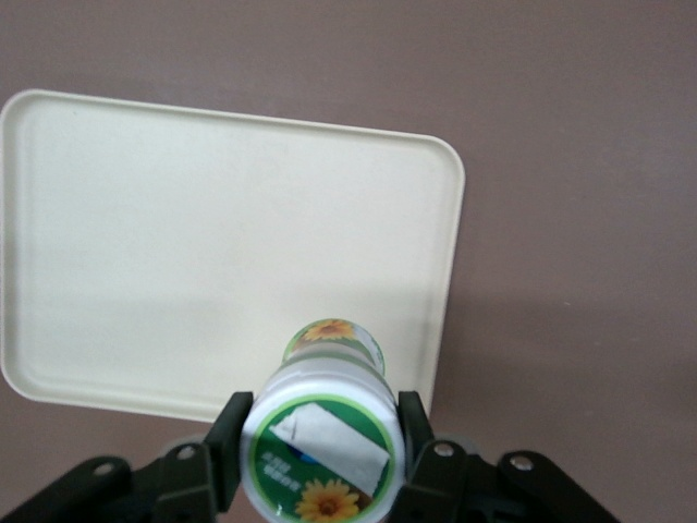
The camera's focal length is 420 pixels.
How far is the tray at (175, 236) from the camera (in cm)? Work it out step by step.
Actual size ≈ 27.2 cm
Opposite edges: (200, 420), (236, 115)
Size in pixels = √((236 - 200)² + (420 - 115)²) = 307 px
Distance = focal length × actual size / size in pixels = 420 × 27.2 / 307 = 37.2 cm
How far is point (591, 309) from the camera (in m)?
0.365
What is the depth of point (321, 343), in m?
0.170
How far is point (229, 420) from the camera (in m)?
0.125
